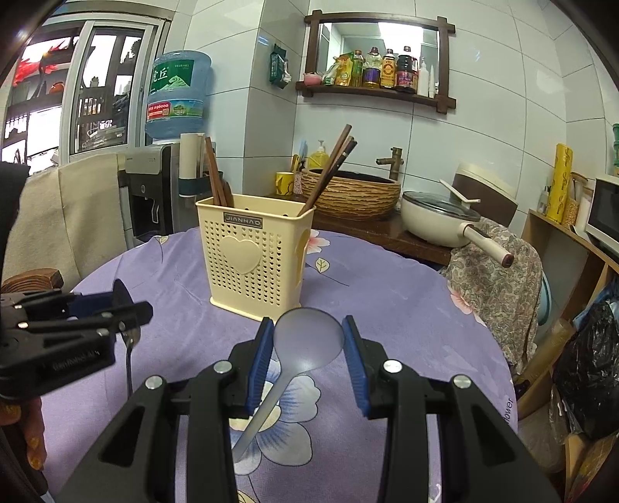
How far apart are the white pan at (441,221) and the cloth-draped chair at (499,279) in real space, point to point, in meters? approx. 0.274 m
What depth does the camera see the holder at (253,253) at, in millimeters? approx. 271 mm
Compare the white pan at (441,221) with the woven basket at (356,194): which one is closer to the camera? the white pan
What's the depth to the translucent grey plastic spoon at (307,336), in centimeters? approx. 12.3 cm
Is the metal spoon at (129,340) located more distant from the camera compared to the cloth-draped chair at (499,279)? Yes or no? no
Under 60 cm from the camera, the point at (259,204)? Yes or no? yes
